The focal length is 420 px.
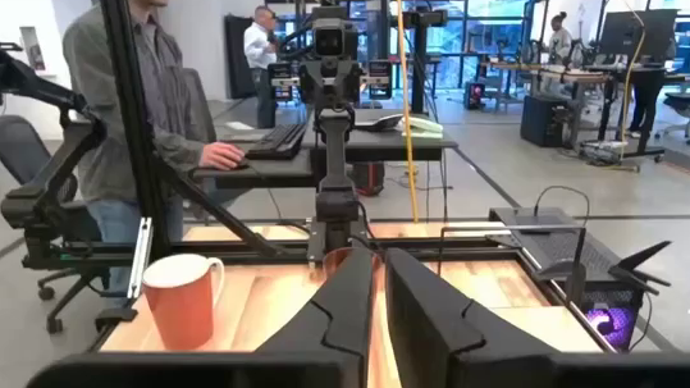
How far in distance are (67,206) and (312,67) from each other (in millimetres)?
663

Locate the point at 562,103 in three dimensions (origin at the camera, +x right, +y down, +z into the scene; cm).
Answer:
(243.6, -101.7, 466.2)

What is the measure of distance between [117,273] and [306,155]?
2.152 ft

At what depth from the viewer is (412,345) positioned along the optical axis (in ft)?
0.283

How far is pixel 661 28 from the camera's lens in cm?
384.1

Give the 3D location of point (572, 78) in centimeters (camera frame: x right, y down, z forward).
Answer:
(240.6, -121.6, 439.2)

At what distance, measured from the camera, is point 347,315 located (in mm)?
70

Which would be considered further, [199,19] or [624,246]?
[199,19]

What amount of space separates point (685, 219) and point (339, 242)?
3354 mm

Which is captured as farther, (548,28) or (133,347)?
(548,28)

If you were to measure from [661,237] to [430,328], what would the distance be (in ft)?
11.280

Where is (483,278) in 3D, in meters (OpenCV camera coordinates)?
(0.262, 0.161, 0.793)

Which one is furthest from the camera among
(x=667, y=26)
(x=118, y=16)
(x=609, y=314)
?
(x=667, y=26)

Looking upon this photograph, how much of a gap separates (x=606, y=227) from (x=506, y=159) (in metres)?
1.633

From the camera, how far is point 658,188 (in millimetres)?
3580

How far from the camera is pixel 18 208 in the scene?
0.795 metres

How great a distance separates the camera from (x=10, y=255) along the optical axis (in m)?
2.600

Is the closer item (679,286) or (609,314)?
(609,314)

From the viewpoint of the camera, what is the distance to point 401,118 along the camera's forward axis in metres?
1.331

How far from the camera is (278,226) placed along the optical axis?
1.031 metres

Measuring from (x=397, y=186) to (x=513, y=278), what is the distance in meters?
2.948

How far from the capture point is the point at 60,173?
0.836 metres

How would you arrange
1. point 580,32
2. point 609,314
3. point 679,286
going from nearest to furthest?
point 609,314
point 679,286
point 580,32
